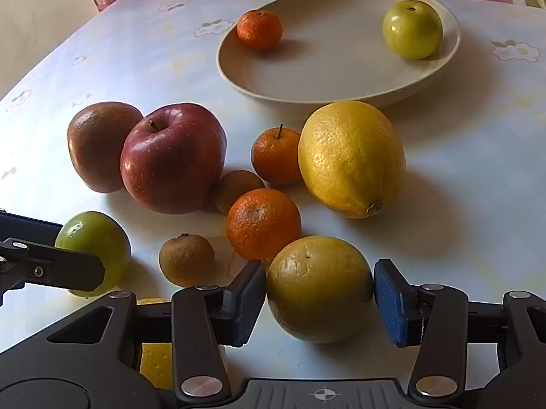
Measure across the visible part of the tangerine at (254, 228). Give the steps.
Physical span ≈ 3.8 cm
Opposite edges: (232, 247), (291, 199)
Span in pixels = √((291 − 232)² + (247 − 199)²) = 76 px
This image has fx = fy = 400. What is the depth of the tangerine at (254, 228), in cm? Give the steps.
Depth = focal length × physical span ÷ span in pixels = 400 × 3.8 ÷ 76 = 20.0 cm
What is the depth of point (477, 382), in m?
0.13
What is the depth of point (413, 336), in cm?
9.6
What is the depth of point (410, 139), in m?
0.25
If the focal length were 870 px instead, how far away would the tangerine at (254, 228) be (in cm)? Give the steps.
Depth = focal length × physical span ÷ span in pixels = 870 × 3.8 ÷ 76 = 43.5 cm
